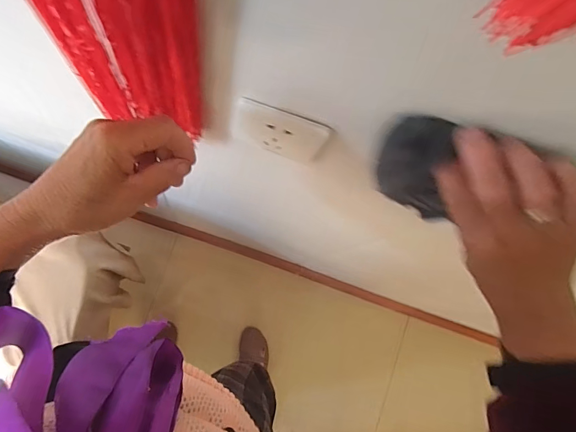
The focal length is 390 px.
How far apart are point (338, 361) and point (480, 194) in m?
1.184

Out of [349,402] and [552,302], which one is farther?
[349,402]

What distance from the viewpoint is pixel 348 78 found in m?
0.337

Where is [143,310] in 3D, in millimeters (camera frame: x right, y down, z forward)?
(-448, 292, 1128)

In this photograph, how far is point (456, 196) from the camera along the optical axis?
0.314 meters

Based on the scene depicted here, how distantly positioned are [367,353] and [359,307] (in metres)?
0.154

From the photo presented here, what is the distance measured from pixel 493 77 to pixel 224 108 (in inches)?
8.38

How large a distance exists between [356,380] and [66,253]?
102.5 cm

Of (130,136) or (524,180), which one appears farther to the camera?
(524,180)

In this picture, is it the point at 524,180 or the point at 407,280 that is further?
the point at 407,280

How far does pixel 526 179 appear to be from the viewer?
0.288 metres

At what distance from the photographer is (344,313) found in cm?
139.5

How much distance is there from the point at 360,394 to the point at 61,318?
99.9 cm

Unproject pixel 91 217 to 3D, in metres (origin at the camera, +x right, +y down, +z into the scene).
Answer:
(-0.134, 0.001, 0.245)

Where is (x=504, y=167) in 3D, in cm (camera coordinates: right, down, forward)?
(14.2, -3.1, 29.3)

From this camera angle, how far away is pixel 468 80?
0.313 metres

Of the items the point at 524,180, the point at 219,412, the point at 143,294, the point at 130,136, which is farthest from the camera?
the point at 143,294

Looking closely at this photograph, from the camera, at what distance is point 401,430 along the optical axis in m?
1.206

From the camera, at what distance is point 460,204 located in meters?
0.315

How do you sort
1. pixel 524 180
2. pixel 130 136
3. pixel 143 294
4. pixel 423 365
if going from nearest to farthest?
pixel 130 136, pixel 524 180, pixel 143 294, pixel 423 365

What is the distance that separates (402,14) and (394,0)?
0.011 m

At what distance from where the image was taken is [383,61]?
32.8cm

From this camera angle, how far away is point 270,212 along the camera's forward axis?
1.000 meters
